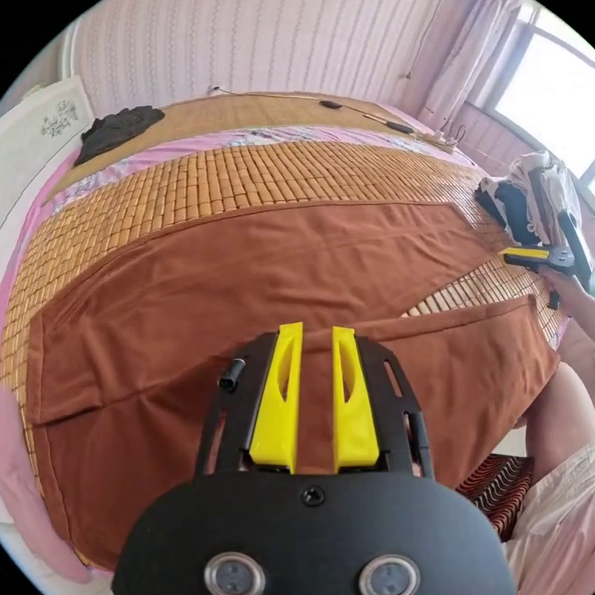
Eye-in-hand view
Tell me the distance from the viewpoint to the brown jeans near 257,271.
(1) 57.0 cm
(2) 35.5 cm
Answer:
2
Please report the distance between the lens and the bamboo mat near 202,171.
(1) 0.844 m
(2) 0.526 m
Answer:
2
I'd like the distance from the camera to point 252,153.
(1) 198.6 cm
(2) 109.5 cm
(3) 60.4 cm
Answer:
3
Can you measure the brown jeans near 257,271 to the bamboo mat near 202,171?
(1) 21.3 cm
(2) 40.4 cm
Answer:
2
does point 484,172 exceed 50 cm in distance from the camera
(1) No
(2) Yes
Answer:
2
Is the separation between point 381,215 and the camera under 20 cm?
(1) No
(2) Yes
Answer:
1
